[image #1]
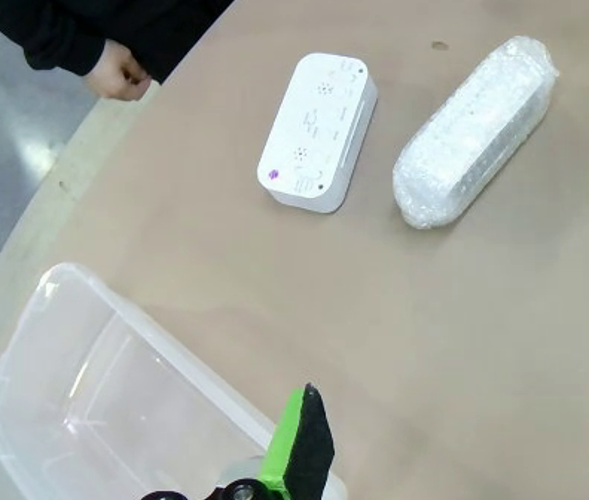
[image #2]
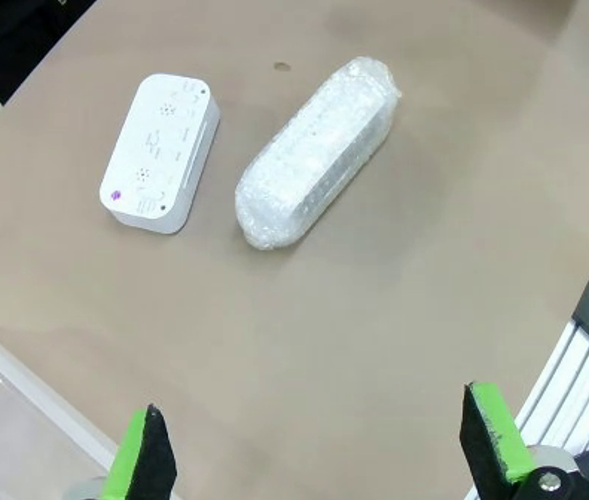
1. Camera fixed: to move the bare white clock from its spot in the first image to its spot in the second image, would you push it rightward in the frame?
no
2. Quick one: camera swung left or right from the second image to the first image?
left
